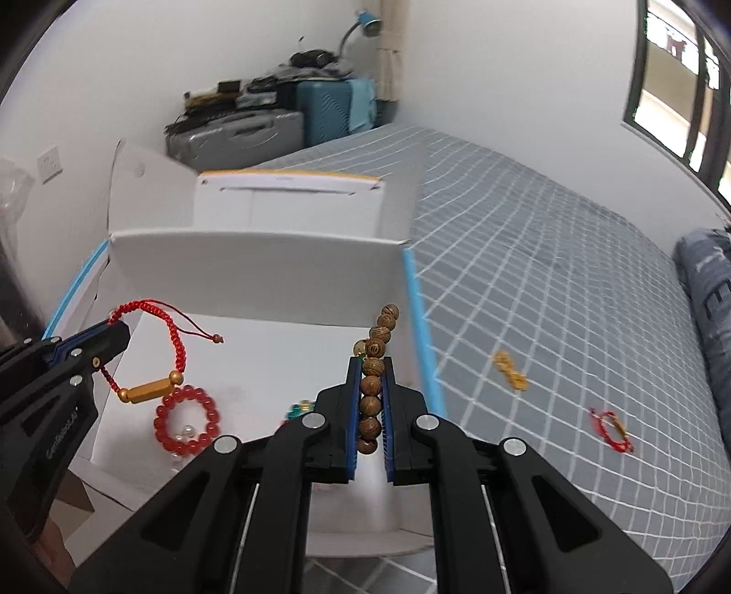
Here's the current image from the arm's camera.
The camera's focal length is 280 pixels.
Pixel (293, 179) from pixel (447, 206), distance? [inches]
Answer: 15.1 in
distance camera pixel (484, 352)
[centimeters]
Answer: 33.1 cm
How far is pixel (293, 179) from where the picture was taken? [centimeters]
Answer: 43.9 cm
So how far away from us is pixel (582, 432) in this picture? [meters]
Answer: 0.248 m
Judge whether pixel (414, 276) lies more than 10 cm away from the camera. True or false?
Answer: True
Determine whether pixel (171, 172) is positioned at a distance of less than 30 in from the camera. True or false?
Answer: True
